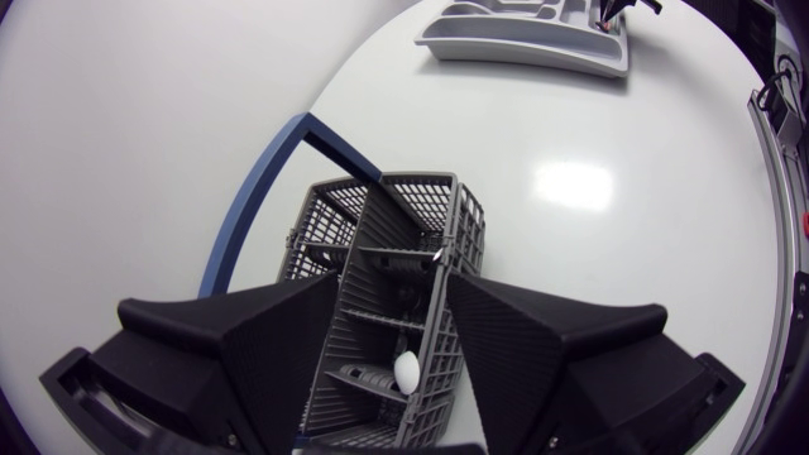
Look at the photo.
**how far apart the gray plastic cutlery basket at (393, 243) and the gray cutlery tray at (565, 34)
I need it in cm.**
41.4 cm

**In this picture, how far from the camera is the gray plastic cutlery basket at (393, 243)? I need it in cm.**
25.6 cm

